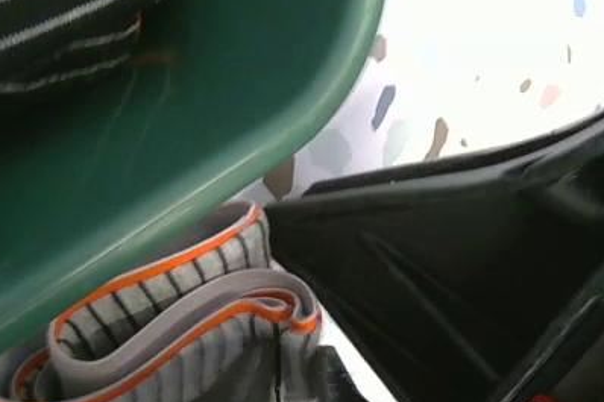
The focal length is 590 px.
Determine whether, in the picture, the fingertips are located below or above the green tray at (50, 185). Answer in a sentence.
The fingertips appear below the green tray at (50, 185) in the picture.

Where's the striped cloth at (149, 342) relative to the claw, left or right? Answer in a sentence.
The answer is left.

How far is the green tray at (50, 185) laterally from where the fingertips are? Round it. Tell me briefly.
3cm to the left, more or less.

